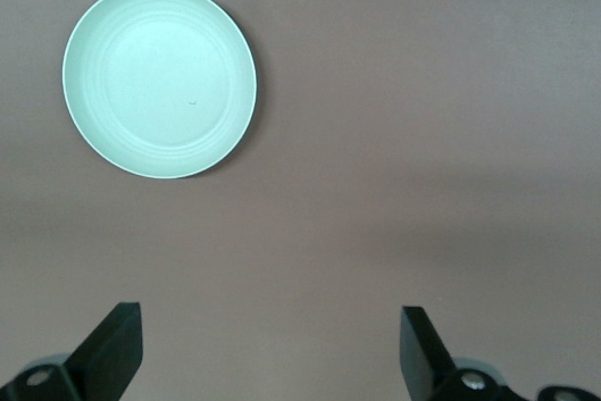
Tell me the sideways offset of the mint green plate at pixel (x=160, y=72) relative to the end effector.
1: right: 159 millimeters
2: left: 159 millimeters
2
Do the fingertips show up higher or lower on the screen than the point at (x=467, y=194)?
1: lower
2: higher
1
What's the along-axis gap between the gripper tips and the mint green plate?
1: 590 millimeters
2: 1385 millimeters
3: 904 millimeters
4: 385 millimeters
4
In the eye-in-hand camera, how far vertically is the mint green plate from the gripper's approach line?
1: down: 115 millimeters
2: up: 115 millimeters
2
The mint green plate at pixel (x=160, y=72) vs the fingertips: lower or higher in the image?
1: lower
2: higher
2
